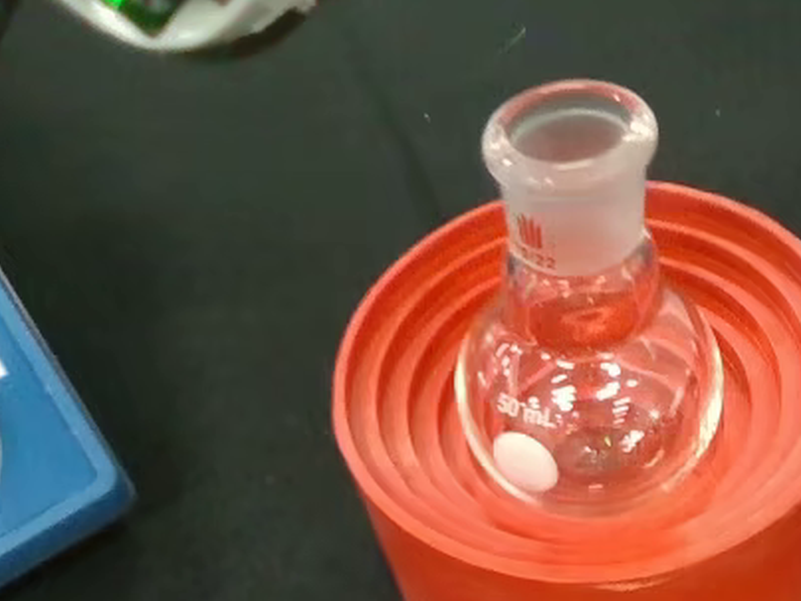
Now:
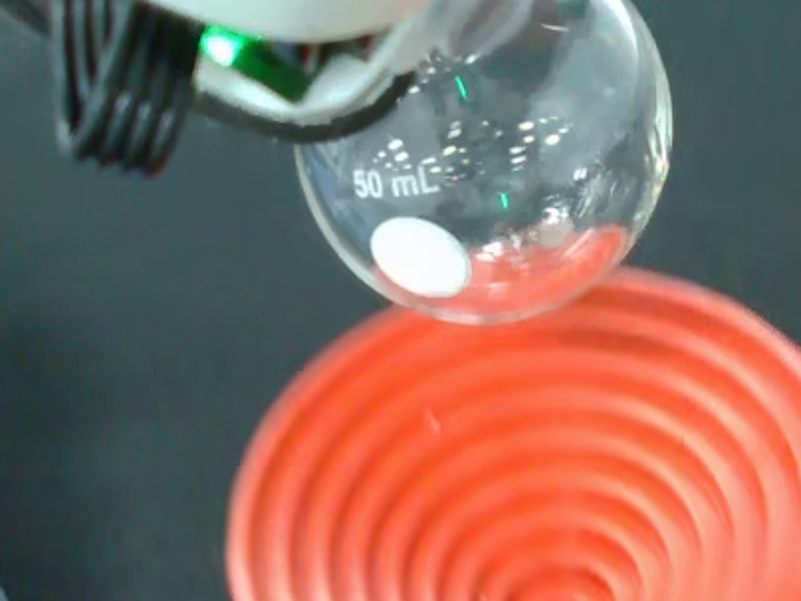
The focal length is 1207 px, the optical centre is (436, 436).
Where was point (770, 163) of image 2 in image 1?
[778, 74]
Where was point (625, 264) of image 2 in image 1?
[647, 166]
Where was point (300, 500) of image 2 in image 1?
[384, 366]
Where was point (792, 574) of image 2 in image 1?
[798, 424]
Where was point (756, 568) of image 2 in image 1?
[768, 420]
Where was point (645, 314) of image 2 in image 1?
[677, 209]
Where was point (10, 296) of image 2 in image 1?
[81, 189]
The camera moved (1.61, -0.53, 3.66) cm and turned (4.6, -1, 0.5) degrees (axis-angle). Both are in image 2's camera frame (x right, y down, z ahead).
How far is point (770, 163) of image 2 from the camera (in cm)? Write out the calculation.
Same point in image 1: (778, 74)
Lens distortion: small
Corrected for the turn = (778, 74) rotated by (-4.6, 1, -0.5) degrees = (791, 173)
Disparity in x = 791 - 770 = 21 px
Pixels from centre = 791 - 436 = 355 px
Depth = (focal length × move right - pixels from centre × move ahead) / disparity = (1207 × 1.61 - 355 × 3.66) / 21 = (1943.27 - 1299.3) / 21 = 643.97 / 21 = 30.7 cm
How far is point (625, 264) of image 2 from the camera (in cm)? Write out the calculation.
Same point in image 1: (647, 166)
Lens distortion: small
Corrected for the turn = (647, 166) rotated by (-4.6, 1, -0.5) degrees = (664, 264)
Disparity in x = 664 - 625 = 39 px
Pixels from centre = 664 - 436 = 228 px
Depth = (focal length × move right - pixels from centre × move ahead) / disparity = (1207 × 1.61 - 228 × 3.66) / 39 = (1943.27 - 834.48) / 39 = 1108.79 / 39 = 28.4 cm
